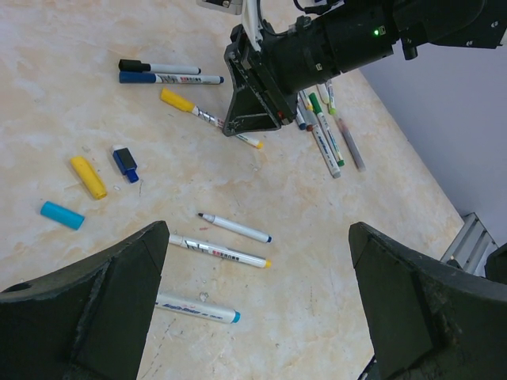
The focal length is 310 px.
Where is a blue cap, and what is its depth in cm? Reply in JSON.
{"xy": [53, 211], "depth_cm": 24.4}
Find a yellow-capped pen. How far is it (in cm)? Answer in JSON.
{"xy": [173, 99], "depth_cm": 36.3}
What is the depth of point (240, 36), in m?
0.290
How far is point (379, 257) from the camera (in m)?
0.111
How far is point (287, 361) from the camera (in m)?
0.303
